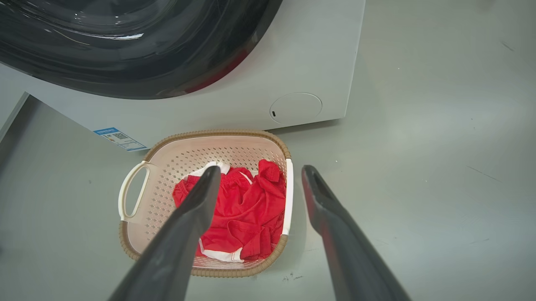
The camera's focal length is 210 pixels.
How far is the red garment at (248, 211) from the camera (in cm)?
38.0
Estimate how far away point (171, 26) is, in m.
0.249
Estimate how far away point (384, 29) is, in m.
0.571
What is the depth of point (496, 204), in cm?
34.0
